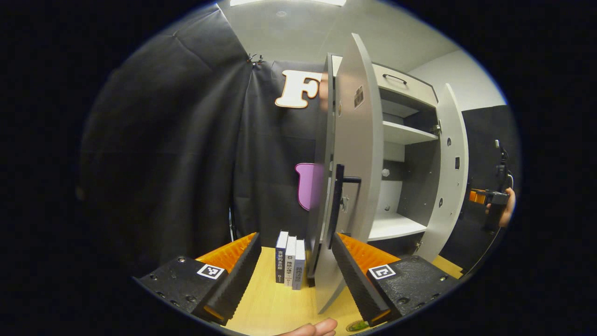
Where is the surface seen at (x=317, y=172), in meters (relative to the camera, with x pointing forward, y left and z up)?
(0.540, -0.071, -0.007)

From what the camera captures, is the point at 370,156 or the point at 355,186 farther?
the point at 355,186

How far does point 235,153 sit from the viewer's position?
0.691 metres

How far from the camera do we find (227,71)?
488mm

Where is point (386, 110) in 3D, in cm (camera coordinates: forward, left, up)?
(61.1, -45.3, 34.9)

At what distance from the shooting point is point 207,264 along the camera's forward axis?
2.53 inches

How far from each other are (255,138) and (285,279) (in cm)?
76.3

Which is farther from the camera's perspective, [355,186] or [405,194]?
[405,194]

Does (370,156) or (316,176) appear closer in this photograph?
(370,156)

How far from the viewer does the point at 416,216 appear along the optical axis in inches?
19.68

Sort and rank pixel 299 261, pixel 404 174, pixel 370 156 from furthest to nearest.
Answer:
pixel 404 174 > pixel 299 261 > pixel 370 156

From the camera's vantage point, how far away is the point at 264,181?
75.4cm

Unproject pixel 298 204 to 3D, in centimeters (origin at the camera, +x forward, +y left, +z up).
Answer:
(77.3, -0.1, -20.2)

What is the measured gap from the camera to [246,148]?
70.4 cm

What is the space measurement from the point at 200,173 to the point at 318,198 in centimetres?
43.5

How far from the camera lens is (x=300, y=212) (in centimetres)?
77.6

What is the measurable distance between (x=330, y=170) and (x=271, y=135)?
460mm

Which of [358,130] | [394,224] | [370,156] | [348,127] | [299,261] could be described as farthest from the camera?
[394,224]

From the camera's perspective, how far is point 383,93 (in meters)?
0.425

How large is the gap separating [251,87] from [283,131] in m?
0.371

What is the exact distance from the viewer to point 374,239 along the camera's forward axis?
16.59 inches

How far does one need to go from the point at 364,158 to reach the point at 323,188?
227mm

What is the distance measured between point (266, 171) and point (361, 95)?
25.12 inches
